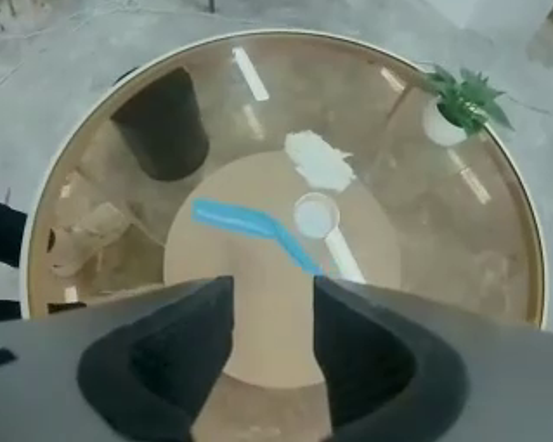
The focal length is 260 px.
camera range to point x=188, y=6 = 38.5 inches.
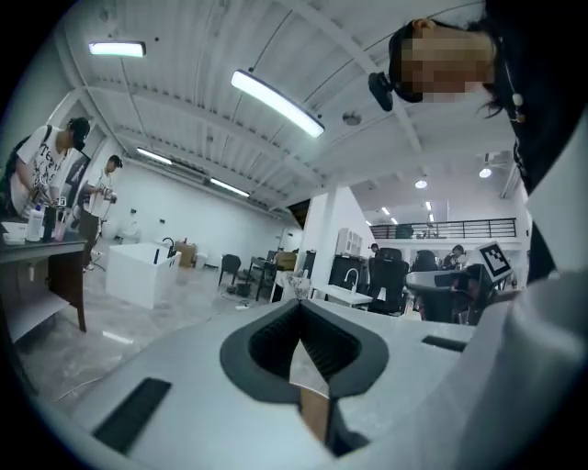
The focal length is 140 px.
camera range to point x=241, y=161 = 110.6 inches.
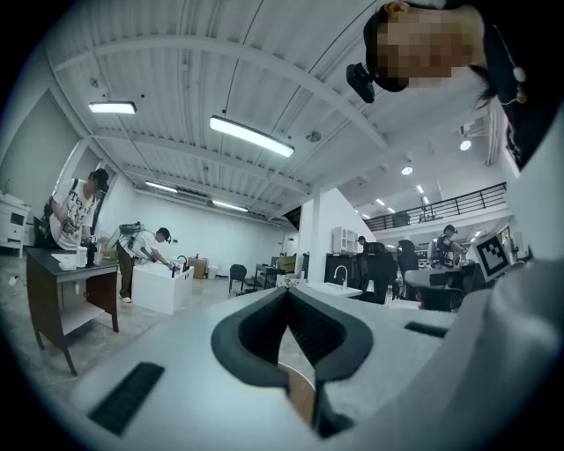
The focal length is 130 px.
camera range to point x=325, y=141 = 70.7 inches.
